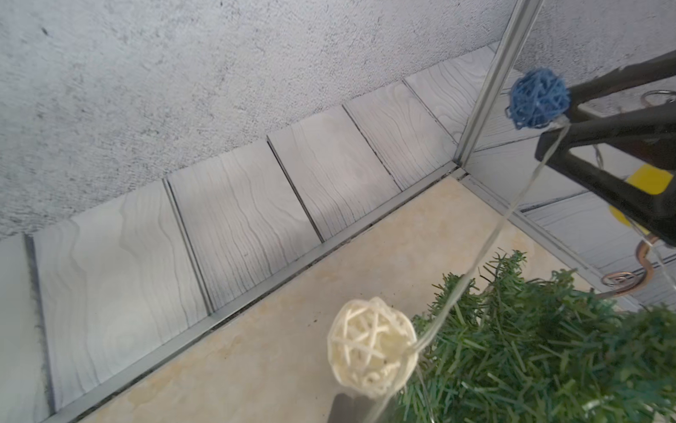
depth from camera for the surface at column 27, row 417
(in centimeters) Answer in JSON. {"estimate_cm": 31}
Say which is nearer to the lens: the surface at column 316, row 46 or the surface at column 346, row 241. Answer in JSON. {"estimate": "surface at column 316, row 46"}
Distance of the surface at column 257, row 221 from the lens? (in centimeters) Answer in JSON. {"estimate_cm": 43}
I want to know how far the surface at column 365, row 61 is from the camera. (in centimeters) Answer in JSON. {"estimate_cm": 42}
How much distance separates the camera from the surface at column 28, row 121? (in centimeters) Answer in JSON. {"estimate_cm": 26}
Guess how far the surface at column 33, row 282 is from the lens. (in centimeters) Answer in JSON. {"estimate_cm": 33}
